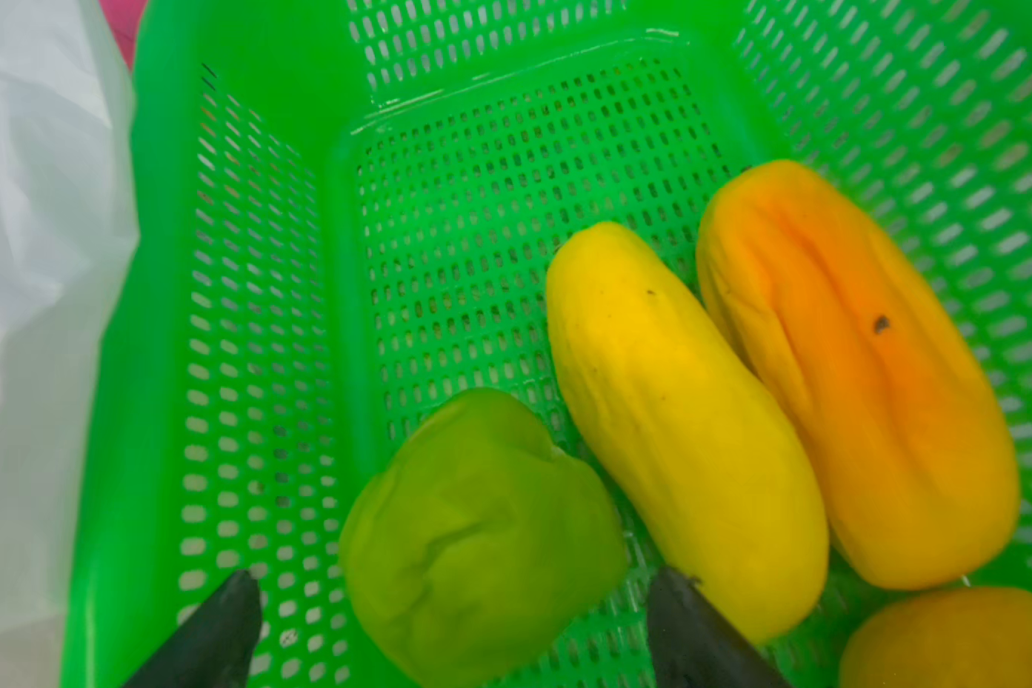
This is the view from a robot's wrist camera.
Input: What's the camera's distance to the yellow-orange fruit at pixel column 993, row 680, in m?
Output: 0.113 m.
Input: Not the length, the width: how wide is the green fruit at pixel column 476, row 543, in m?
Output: 0.068 m.
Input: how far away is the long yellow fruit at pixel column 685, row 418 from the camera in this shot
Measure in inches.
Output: 5.6 in.
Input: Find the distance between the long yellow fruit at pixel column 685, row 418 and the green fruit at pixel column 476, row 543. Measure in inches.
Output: 2.7 in.
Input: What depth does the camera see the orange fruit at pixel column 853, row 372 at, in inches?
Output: 5.5 in.
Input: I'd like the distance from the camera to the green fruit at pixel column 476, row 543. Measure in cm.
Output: 11.9 cm.
